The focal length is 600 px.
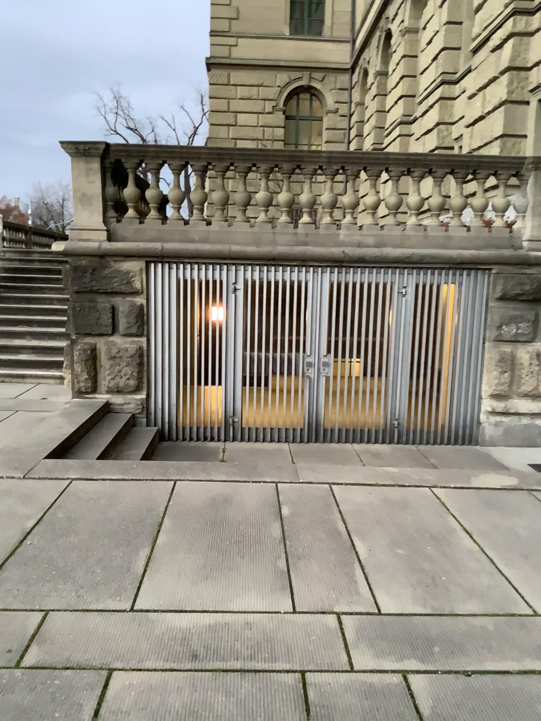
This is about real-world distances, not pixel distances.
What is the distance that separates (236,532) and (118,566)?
755 mm

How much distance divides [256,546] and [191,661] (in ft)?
3.44

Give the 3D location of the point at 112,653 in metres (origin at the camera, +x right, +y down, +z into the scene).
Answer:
(-0.63, 1.21, 2.41)

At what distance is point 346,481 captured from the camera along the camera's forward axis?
448cm

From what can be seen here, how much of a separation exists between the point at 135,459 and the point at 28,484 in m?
0.90

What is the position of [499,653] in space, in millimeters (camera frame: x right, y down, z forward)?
(952, 1249, 2486)

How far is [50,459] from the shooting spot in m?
4.71

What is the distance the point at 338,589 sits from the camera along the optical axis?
9.69 feet

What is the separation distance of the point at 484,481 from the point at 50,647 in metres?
3.28

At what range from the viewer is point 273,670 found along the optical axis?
2338 mm

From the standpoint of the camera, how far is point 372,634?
2.59m

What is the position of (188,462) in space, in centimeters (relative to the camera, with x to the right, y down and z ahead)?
(-66, 89, 490)

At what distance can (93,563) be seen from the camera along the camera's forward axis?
310cm

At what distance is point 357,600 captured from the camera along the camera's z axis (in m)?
2.86

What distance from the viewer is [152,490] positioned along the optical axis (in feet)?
13.7

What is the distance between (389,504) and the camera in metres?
4.06
